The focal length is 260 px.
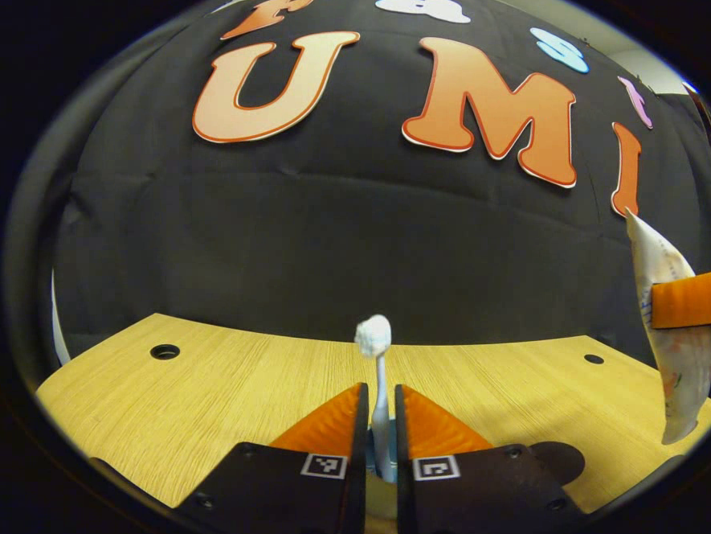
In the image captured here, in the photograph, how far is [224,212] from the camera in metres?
0.398

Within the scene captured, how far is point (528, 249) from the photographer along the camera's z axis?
425mm

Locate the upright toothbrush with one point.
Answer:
[376, 350]

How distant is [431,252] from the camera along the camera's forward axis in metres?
0.424

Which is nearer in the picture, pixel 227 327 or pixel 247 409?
pixel 247 409

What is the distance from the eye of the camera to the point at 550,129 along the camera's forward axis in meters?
0.339

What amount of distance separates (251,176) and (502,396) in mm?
578

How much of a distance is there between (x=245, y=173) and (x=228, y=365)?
0.355 m

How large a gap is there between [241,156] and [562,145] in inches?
24.69

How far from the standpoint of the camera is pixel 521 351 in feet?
1.523

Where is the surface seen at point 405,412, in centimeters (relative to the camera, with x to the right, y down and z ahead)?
(2.1, 7.6, 10.0)

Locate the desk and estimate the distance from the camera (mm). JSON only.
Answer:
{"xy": [208, 396], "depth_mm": 266}

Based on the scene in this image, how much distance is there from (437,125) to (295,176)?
0.254 metres

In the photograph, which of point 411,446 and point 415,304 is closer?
point 411,446

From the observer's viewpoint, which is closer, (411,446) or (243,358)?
(411,446)

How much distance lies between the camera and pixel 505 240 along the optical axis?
1.374ft

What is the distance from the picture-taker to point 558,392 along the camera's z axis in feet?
0.958

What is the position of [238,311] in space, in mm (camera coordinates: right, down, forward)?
(-230, 96, 458)

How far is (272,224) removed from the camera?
407 mm
